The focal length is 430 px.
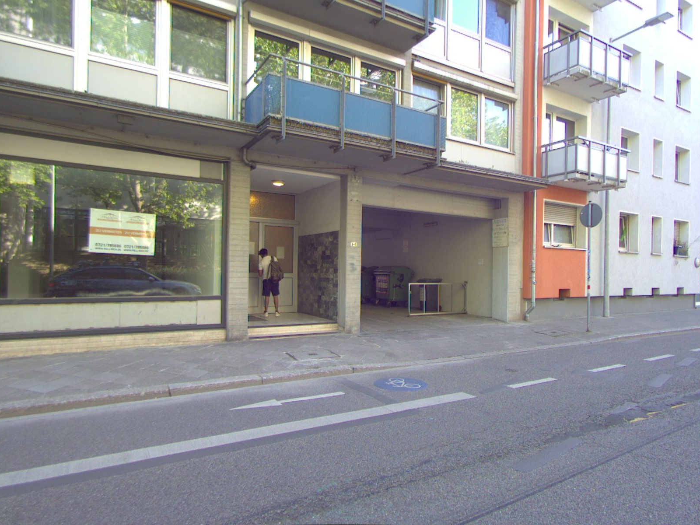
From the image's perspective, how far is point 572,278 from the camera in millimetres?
13488

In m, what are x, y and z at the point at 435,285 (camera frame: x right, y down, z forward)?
(2.62, 0.68, 13.15)

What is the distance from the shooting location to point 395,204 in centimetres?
1083

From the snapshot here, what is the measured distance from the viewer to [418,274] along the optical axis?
51.0ft

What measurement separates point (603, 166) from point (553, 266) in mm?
3028

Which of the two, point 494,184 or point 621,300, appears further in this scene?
point 621,300

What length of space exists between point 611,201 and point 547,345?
26.7ft

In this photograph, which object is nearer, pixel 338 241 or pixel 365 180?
pixel 338 241

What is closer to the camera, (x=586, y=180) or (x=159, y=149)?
(x=159, y=149)

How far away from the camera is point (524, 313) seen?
12369mm

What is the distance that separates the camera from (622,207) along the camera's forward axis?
1498 cm

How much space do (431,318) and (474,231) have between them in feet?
11.4

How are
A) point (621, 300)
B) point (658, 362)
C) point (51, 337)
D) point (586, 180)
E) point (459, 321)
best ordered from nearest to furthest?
point (51, 337)
point (658, 362)
point (459, 321)
point (586, 180)
point (621, 300)

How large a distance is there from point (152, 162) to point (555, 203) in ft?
37.9

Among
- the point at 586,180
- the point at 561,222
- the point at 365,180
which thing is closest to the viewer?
the point at 365,180

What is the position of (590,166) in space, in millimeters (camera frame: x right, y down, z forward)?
(6703, -2563, 12126)

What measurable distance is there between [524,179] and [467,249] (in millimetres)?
3072

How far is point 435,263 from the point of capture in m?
14.9

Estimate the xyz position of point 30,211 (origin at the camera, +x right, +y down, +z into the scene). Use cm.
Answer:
(-947, -143, 1264)

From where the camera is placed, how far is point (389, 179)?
1027 cm

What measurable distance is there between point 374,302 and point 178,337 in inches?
362

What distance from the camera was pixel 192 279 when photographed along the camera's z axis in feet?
34.4

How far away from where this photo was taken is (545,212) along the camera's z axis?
13.3 metres
